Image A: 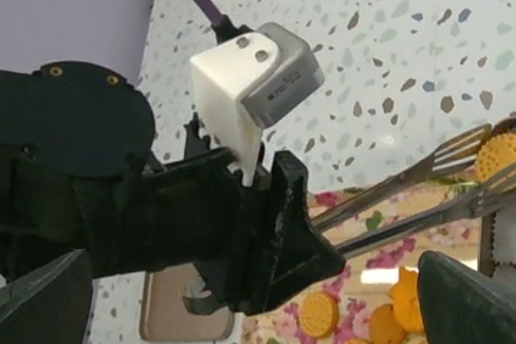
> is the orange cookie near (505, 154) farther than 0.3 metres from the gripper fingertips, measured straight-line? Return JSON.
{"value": true}
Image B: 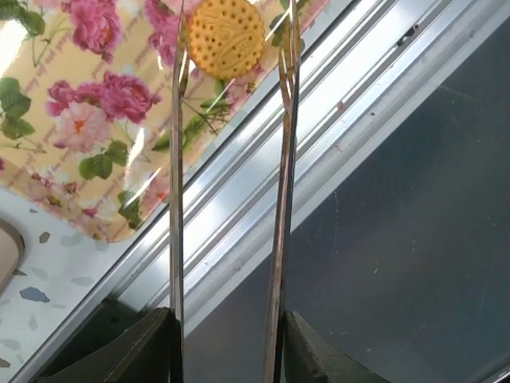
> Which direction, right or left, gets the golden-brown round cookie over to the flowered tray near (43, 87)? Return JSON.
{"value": "left"}
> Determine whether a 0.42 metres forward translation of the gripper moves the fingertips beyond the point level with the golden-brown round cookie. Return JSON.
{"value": true}
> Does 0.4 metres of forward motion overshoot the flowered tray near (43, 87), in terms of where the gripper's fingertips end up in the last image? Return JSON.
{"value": true}
